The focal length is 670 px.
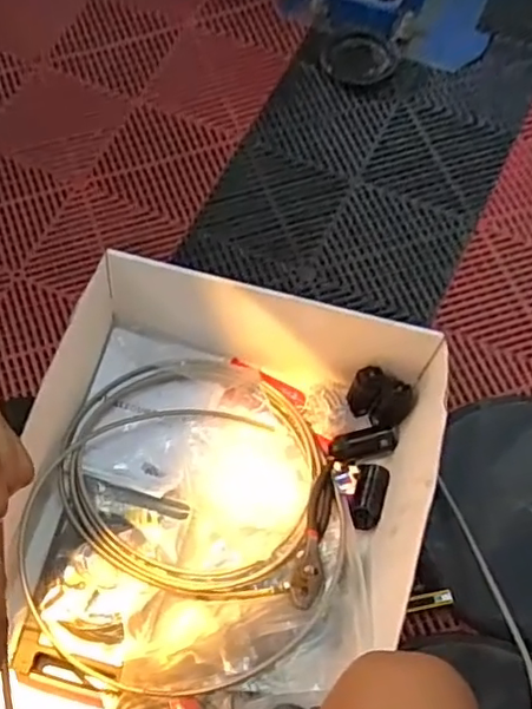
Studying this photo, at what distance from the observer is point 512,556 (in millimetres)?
885

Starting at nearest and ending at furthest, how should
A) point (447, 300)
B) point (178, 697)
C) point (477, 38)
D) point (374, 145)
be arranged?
point (178, 697), point (447, 300), point (374, 145), point (477, 38)

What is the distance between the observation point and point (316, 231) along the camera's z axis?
117.4 cm

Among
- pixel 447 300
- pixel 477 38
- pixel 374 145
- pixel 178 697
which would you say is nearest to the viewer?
pixel 178 697

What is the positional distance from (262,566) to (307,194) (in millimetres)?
643

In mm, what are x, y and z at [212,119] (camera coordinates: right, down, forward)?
(-101, -371, 1266)

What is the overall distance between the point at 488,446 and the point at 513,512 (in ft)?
0.302

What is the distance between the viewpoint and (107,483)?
84.8 centimetres

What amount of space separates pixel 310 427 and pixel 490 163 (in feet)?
1.934

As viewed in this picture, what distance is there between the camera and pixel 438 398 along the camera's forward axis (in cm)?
85.7

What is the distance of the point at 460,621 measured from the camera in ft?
2.766

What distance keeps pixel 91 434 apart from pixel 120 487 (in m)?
0.098

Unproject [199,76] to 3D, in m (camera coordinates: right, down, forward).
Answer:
(-0.127, -0.453, 1.314)

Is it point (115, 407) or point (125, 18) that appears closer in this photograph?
point (115, 407)

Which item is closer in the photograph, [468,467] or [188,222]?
[468,467]

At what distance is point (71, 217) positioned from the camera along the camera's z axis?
1140 mm

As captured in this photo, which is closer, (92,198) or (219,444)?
(219,444)

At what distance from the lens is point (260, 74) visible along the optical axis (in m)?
1.333

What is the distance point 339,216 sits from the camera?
119.3cm

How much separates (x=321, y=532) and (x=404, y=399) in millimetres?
202

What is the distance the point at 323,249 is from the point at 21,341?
488 millimetres

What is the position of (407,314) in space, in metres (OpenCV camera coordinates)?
(0.202, -0.044, 1.101)

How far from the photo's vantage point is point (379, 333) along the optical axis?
914 mm
